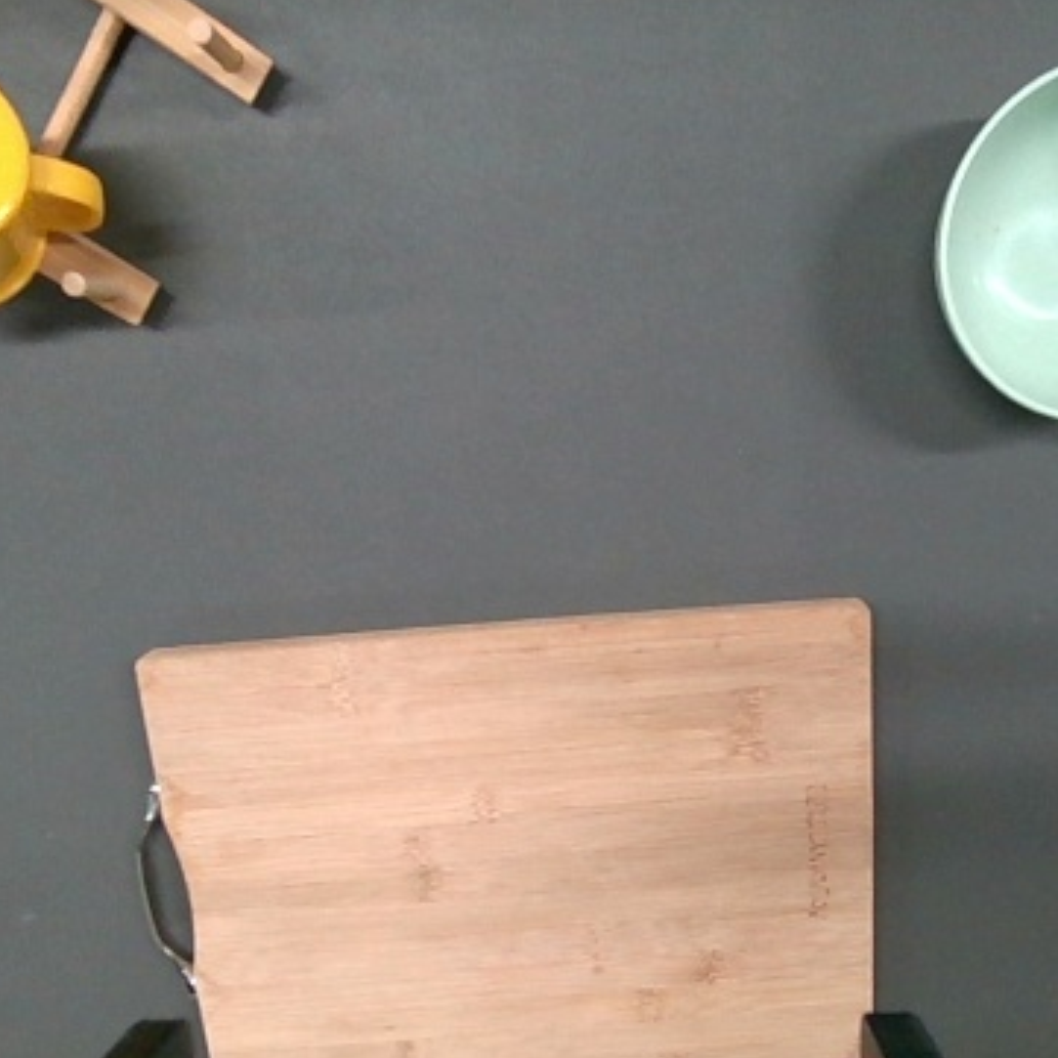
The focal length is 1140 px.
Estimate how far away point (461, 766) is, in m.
0.524
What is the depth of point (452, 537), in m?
0.508
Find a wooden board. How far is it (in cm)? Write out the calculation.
Location: (546, 854)
Opposite edges: (188, 881), (872, 831)
Apparent size = √((872 − 188)² + (881 − 831)²) = 686 px
True size ≈ 32.4 cm
Distance from the camera = focal length × true size ÷ apparent size = 1140 × 32.4 ÷ 686 = 53.8 cm
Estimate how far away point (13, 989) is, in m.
0.561
